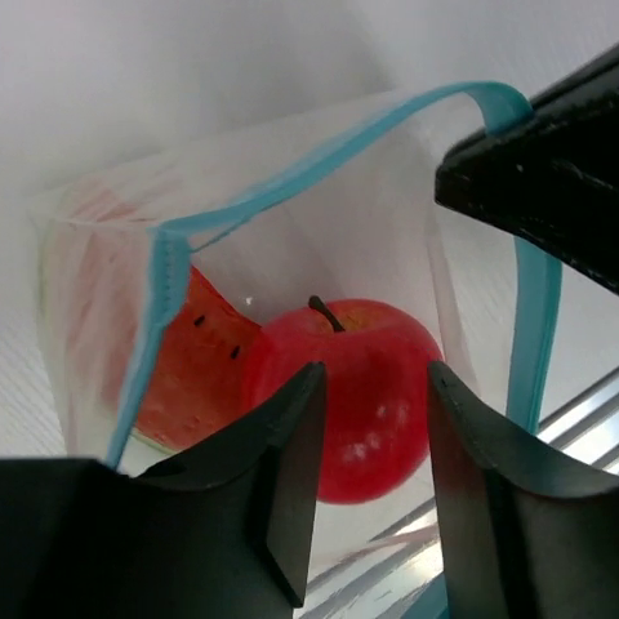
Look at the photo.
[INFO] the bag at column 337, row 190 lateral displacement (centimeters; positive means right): -1.9
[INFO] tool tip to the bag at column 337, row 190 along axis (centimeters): 11.9
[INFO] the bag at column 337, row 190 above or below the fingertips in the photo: above
